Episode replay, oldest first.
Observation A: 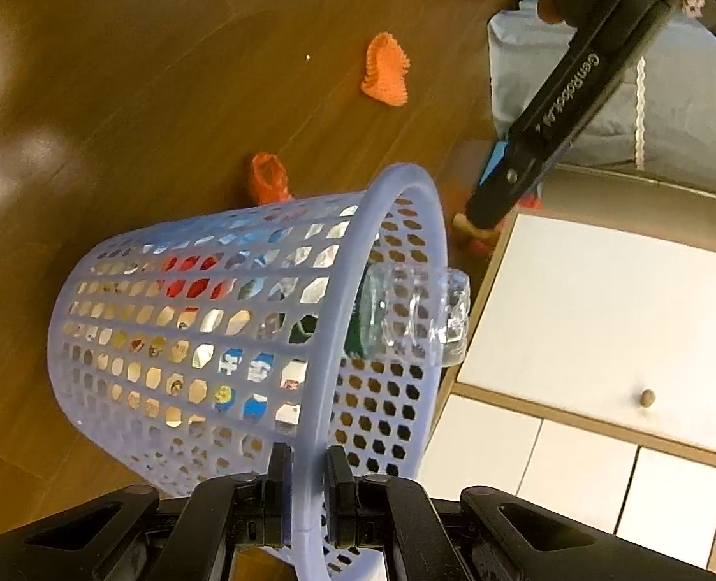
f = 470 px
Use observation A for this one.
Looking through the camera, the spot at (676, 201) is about 0.954 meters away.
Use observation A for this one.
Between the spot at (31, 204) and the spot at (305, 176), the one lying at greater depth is the spot at (305, 176).
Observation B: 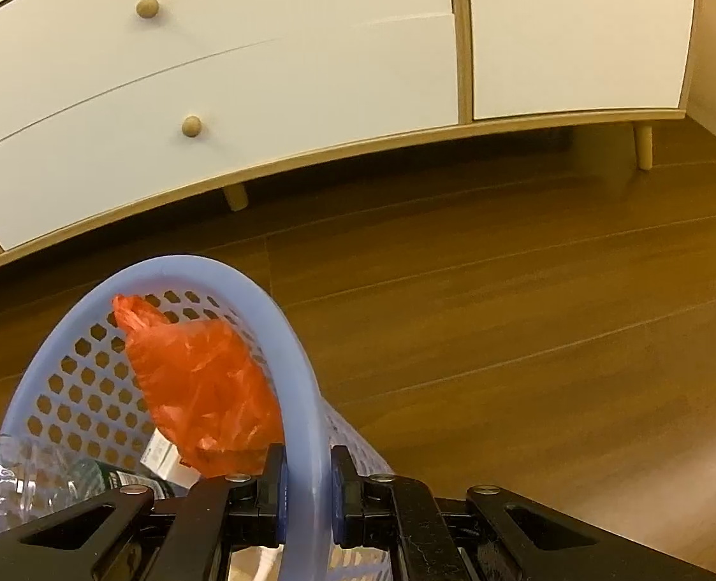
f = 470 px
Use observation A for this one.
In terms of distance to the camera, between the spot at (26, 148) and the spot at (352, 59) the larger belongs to the spot at (352, 59).
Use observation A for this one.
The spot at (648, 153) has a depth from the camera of 0.924 meters.
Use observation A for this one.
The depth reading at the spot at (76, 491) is 0.269 meters.
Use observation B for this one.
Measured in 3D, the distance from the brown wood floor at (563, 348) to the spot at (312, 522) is 0.406 meters.
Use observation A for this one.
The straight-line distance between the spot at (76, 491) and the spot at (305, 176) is 0.348 meters.
